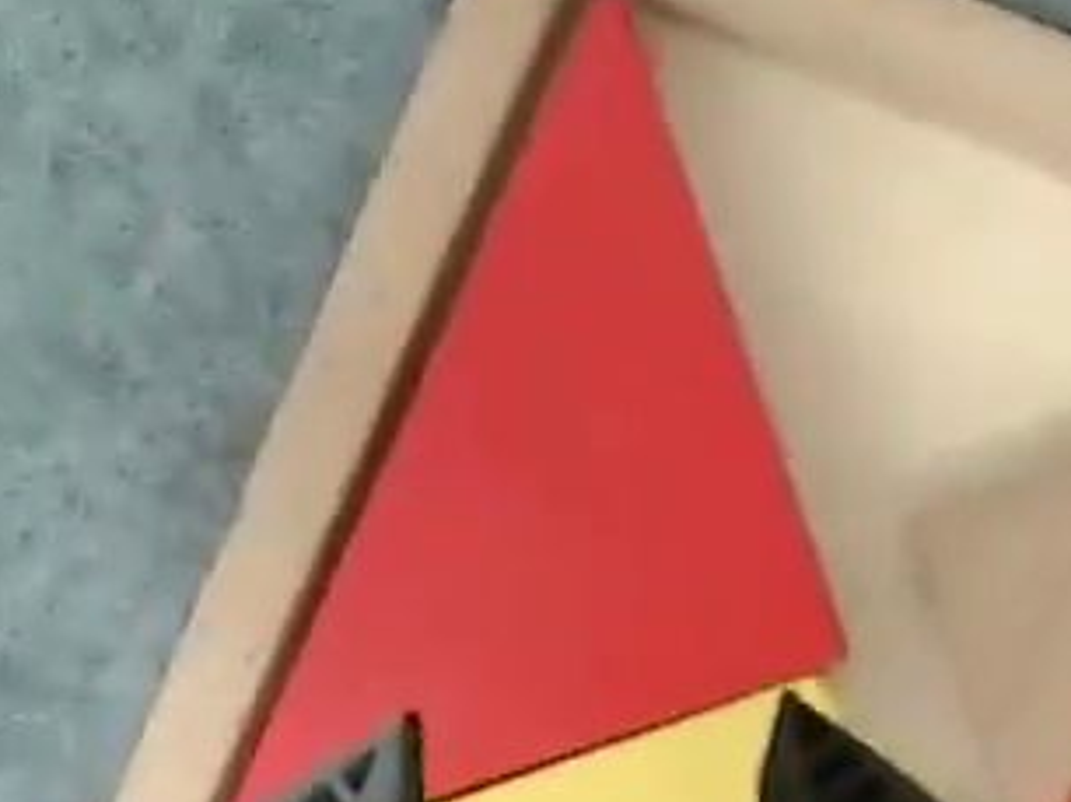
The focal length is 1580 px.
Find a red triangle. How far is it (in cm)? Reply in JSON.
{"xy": [579, 562], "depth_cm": 15.5}
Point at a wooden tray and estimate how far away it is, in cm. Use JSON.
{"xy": [985, 222], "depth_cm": 15.3}
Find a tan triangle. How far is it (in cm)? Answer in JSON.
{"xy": [1055, 555], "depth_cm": 15.1}
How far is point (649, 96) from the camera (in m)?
0.154
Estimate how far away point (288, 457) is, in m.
0.161
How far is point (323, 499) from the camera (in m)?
0.160
